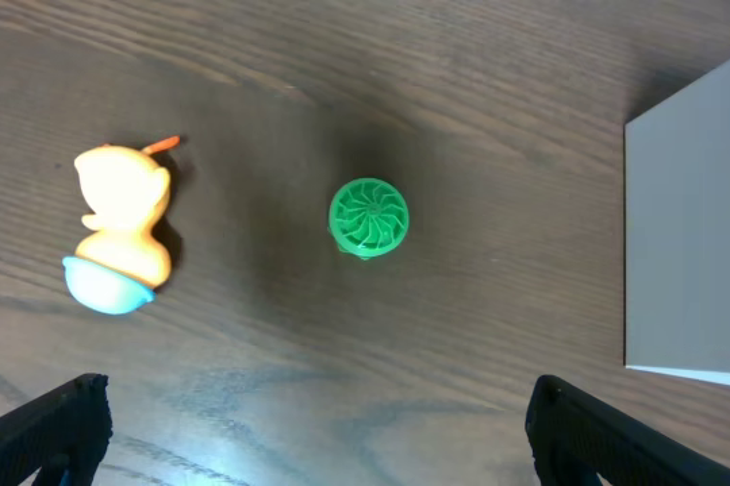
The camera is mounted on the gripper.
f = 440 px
**If you cut out the green round toy @ [368, 220] and the yellow duck toy @ [118, 267] and pasted them in a row reversing their left-to-right order, which would be leftmost, the yellow duck toy @ [118, 267] or the green round toy @ [368, 220]?**
the green round toy

**Is the yellow duck toy @ [118, 267]'s center x pixel coordinate less than the green round toy @ [368, 220]'s?**
yes

